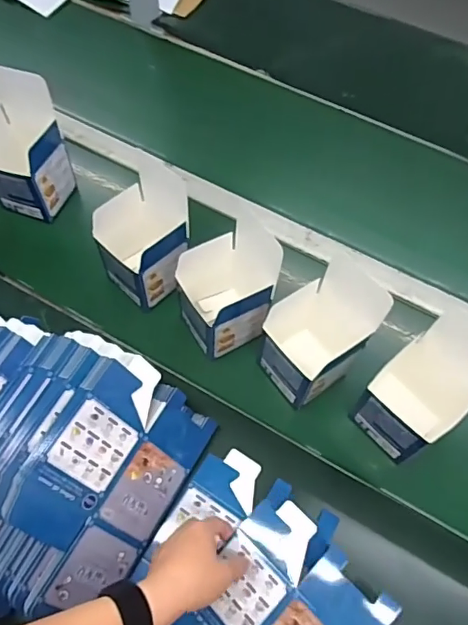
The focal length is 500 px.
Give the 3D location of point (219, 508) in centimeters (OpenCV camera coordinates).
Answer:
(-1.6, 21.2, 53.9)

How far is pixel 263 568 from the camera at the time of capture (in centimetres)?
49.4

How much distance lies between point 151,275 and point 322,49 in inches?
21.76

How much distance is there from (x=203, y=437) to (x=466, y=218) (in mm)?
497

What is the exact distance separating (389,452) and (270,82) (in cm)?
63.2

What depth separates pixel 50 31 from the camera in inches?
35.44

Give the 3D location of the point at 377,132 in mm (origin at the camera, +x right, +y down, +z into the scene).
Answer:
(232, -291, 802)

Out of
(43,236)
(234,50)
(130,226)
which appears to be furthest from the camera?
(234,50)

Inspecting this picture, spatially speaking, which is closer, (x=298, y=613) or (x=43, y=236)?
(x=298, y=613)

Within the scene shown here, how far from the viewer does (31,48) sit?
2.918ft

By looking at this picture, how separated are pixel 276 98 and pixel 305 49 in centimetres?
11.0

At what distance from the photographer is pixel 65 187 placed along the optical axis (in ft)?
2.33

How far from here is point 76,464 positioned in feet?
1.49

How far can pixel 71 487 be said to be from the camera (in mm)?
452

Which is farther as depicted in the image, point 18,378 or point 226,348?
point 226,348

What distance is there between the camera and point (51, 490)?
440 mm

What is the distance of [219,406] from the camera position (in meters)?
0.58

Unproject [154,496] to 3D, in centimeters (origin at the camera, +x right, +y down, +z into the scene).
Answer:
(-8.2, 19.0, 51.3)

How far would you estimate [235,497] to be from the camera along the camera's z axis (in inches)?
21.49

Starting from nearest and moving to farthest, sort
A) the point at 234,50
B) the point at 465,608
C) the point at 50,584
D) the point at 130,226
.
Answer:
the point at 50,584 → the point at 465,608 → the point at 130,226 → the point at 234,50

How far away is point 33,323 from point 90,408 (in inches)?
4.91

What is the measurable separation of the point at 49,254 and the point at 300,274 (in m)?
0.38
